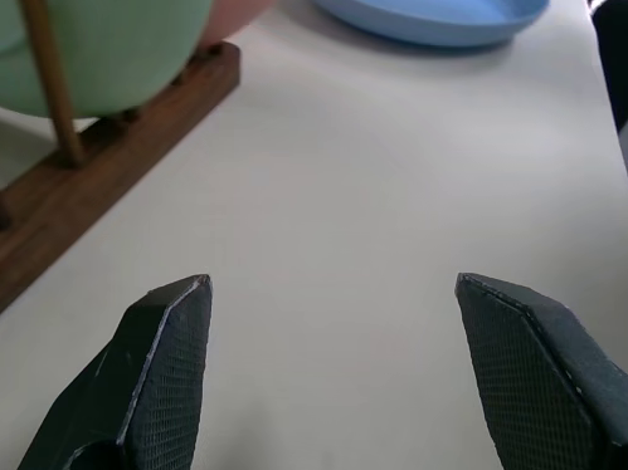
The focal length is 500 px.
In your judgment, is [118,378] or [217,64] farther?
[217,64]

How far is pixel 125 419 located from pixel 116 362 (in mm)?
10

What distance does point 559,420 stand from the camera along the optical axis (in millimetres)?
66

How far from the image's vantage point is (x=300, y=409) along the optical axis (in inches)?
5.69

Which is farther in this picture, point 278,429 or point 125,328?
point 278,429

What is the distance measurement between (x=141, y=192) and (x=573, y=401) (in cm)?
18.0

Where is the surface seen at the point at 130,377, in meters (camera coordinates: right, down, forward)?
(-0.024, 0.019, 0.064)

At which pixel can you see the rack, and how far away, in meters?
[49,258], 0.168 meters

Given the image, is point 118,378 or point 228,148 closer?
point 118,378

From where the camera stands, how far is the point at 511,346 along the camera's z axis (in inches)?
3.17

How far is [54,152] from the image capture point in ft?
0.602

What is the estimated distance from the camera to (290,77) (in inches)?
11.38

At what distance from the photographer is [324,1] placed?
33.6 cm

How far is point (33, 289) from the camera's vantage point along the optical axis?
16.3 centimetres

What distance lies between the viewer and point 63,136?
0.558 ft

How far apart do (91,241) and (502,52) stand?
308 millimetres

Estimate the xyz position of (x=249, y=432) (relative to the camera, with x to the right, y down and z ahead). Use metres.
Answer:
(-0.018, 0.056, 0.137)
